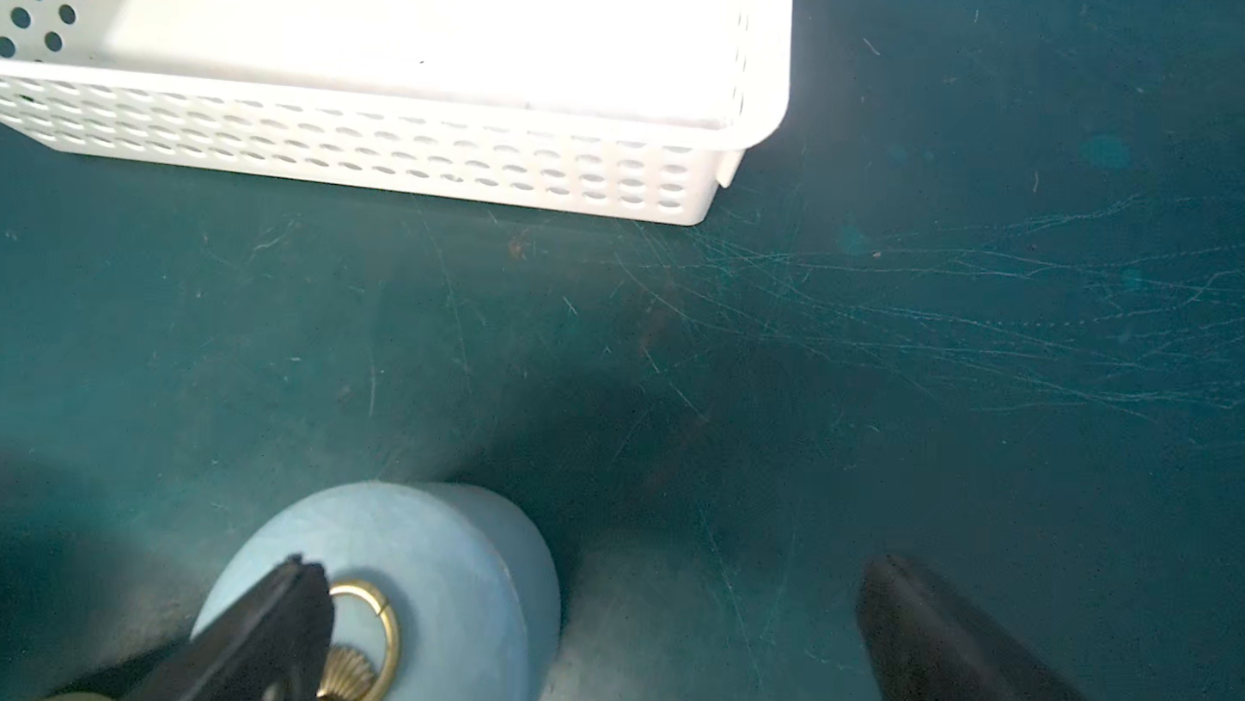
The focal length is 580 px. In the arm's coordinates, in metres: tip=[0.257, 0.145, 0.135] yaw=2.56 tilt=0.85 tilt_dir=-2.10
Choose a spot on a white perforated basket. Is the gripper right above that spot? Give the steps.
White perforated basket: at (535, 46)
Where the gripper would land: (604, 563)
Gap right in the image ≈ -0.033 m
Gap up in the image ≈ 0.219 m
Image right, in the arm's axes = (cos(yaw), sin(yaw)) = (cos(2.56), sin(2.56)) = (-0.836, 0.549)
Image up, in the arm's axes = (-sin(yaw), cos(yaw)) = (-0.549, -0.836)
Move = gap right * image right + gap up * image up = -0.033 * (-0.836, 0.549) + 0.219 * (-0.549, -0.836) = (-0.093, -0.201) m
Goal = tip + move = (0.257, 0.145) + (-0.093, -0.201) = (0.164, -0.056) m
Length of the move = sqrt((-0.093)^2 + (-0.201)^2) = 0.221 m
Lined up (within 0.02 m)? 0.221 >= 0.02, so no
